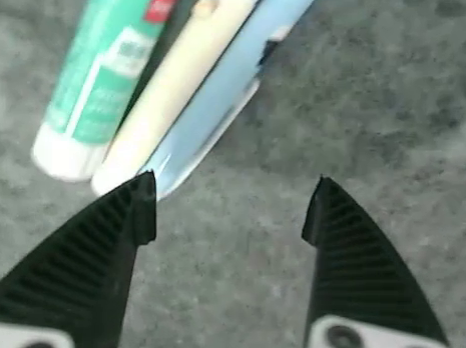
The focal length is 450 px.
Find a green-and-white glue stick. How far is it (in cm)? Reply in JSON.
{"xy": [132, 27], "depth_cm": 11.5}
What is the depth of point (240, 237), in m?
0.16
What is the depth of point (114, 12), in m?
0.11
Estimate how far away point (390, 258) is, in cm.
9.7
